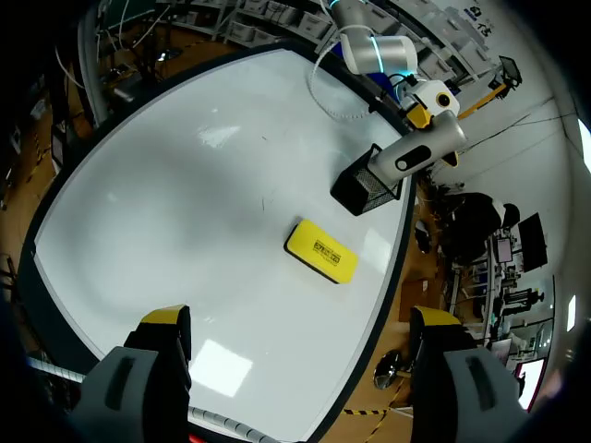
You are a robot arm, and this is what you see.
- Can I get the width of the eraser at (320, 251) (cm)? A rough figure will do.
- 5 cm
